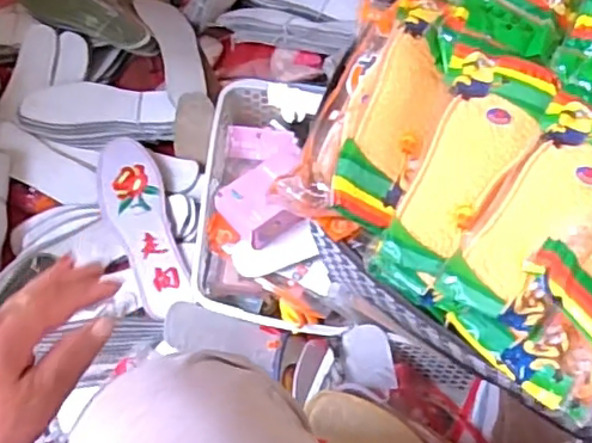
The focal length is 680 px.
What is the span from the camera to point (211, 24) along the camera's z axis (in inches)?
37.91

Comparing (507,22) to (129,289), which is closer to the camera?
(507,22)

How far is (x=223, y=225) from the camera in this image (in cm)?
77.0

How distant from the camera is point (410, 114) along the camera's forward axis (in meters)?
0.508

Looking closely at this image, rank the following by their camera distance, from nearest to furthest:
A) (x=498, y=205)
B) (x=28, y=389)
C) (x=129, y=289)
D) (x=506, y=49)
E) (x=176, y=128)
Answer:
(x=28, y=389), (x=498, y=205), (x=506, y=49), (x=129, y=289), (x=176, y=128)

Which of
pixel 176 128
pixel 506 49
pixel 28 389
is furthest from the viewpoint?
pixel 176 128

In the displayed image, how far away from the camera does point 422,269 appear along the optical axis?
470 millimetres

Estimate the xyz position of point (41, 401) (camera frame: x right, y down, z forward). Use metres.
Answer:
(-0.127, 0.090, 0.342)

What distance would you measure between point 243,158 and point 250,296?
0.565 feet

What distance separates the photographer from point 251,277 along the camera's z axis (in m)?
0.743

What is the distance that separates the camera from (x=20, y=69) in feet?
3.074

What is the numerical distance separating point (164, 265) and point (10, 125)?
11.74 inches

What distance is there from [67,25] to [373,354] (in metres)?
0.601

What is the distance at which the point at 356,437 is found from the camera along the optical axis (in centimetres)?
67.8

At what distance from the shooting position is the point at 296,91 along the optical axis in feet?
2.721

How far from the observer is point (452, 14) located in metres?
0.527

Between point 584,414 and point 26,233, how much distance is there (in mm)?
683

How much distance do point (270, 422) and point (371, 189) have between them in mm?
201

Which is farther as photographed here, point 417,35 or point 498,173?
point 417,35

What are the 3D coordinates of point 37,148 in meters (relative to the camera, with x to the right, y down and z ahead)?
(-0.338, -0.096, 0.895)

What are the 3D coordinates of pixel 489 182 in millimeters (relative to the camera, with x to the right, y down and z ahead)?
(136, -28, 478)

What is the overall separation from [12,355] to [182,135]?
56.4 cm

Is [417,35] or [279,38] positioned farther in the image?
[279,38]
